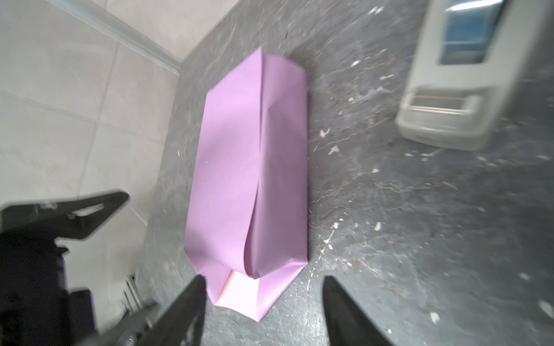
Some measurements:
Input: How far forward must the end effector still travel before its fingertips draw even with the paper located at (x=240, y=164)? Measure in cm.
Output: 10.6 centimeters
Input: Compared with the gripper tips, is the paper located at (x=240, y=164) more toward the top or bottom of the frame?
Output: Top
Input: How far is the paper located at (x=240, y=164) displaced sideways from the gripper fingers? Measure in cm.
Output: Left by 2.2 centimeters
